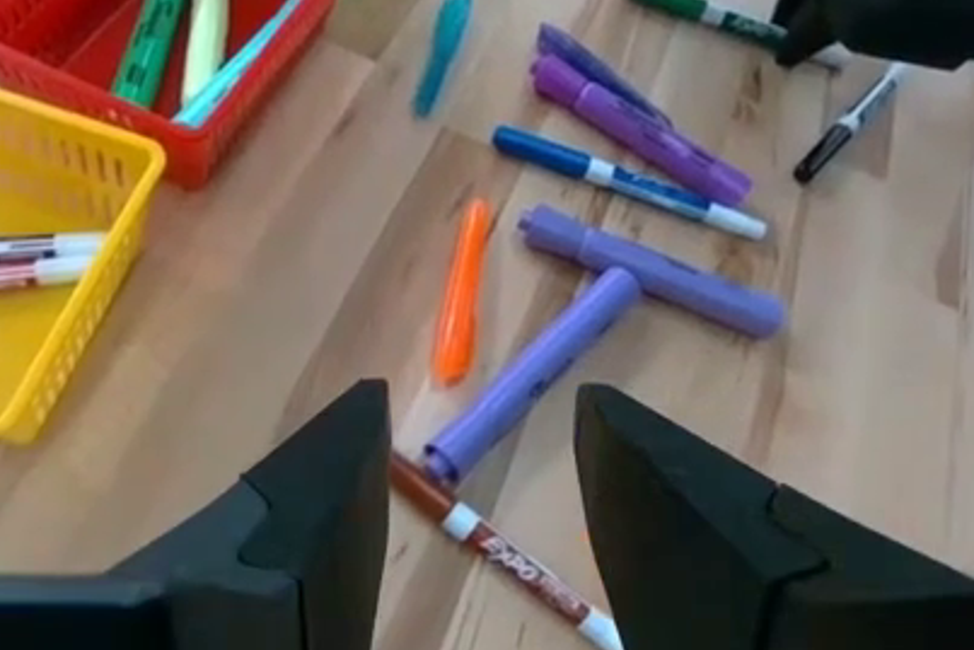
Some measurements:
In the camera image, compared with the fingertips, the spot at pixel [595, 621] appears lower.
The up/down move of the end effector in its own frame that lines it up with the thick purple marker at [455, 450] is 10 centimeters down.
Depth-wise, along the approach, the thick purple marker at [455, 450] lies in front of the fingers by 15 centimeters.
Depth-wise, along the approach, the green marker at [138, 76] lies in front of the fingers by 25 centimeters.
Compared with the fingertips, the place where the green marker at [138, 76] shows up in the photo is higher.
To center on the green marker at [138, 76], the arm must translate left.
